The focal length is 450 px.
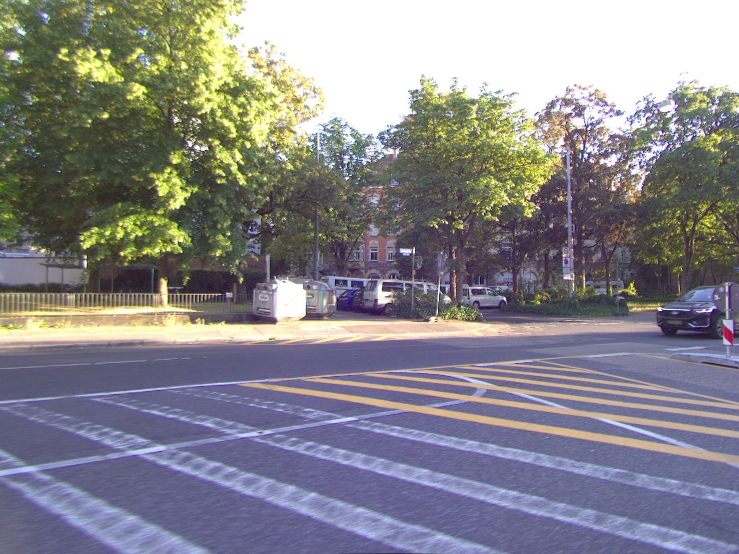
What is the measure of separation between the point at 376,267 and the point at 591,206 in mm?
40276

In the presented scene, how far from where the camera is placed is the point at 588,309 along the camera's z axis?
26.6 meters

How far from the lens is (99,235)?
16.0 metres

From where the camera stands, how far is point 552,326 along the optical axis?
17.5 metres

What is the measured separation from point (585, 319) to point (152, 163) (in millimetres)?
19649

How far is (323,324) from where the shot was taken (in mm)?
17027

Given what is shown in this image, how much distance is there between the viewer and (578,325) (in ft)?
58.7

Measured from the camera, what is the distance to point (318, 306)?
64.9 ft

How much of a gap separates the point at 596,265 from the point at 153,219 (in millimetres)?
43251

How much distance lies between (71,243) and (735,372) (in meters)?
20.3

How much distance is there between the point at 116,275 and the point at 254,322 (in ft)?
95.1

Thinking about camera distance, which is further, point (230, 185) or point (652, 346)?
point (230, 185)

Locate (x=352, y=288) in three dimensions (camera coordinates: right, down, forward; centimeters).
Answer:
(-106, 71, 2858)

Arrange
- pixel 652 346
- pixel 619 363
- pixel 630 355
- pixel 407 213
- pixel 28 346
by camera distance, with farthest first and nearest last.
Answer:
1. pixel 407 213
2. pixel 28 346
3. pixel 652 346
4. pixel 630 355
5. pixel 619 363

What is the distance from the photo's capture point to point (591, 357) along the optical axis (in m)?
8.92

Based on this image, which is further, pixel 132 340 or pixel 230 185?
pixel 230 185

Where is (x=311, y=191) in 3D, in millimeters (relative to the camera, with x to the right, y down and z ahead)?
(-3149, -4462, 25110)

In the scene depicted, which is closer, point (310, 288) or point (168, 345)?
point (168, 345)

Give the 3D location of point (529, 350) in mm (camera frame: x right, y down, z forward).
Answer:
(3699, 1631, 10308)

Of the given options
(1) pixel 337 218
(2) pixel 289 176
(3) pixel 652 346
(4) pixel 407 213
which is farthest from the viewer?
(1) pixel 337 218

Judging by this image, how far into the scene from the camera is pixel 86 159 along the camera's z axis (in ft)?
55.7

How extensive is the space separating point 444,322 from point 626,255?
49311 millimetres

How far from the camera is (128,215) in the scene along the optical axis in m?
16.5
